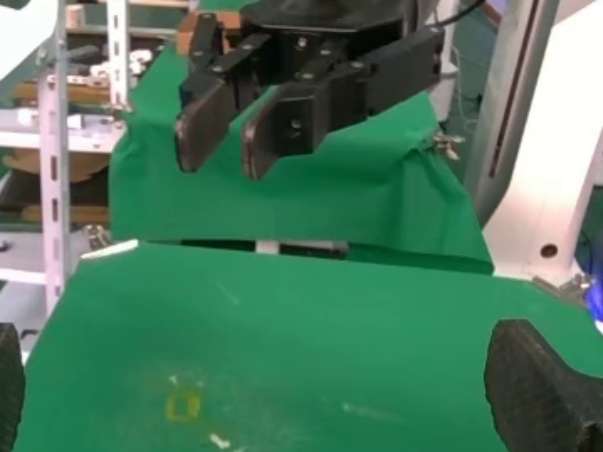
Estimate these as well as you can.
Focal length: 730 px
[INFO] range to pixel (383, 449): 0.64 m
[INFO] direct distance pixel (365, 210)–pixel (383, 449): 0.82 m
[INFO] depth reading for pixel (565, 157): 1.92 m
[INFO] pixel (597, 64) distance from lens: 1.82 m
[INFO] pixel (365, 210) or pixel (372, 392) in front: pixel (372, 392)
[INFO] pixel (99, 399) to pixel (565, 157) straight line: 1.55 m
